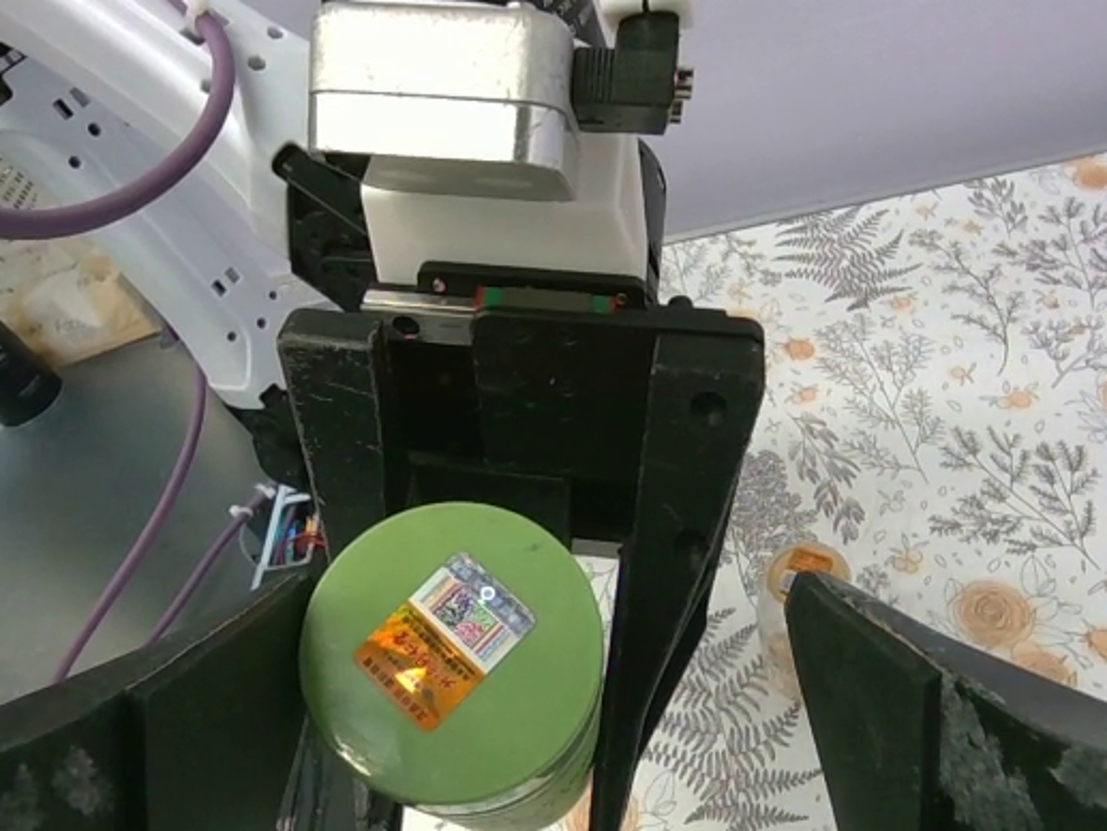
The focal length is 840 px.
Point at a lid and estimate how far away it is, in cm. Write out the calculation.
Location: (461, 724)
Opposite edges: (302, 654), (602, 654)
Size in pixels = 602 - 302 = 300 px
True size ≈ 4.8 cm
Distance from the camera = focal length · true size / size in pixels = 840 · 4.8 / 300 = 13.4 cm
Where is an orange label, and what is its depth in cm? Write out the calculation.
Location: (405, 658)
Opposite edges: (378, 627), (457, 706)
Size in pixels = √((457 - 378)² + (706 - 627)²) = 112 px
True size ≈ 1.8 cm
Distance from the camera = focal length · true size / size in pixels = 840 · 1.8 / 112 = 13.5 cm
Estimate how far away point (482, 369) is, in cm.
18.4
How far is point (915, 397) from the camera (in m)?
0.553
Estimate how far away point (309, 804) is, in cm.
48.8
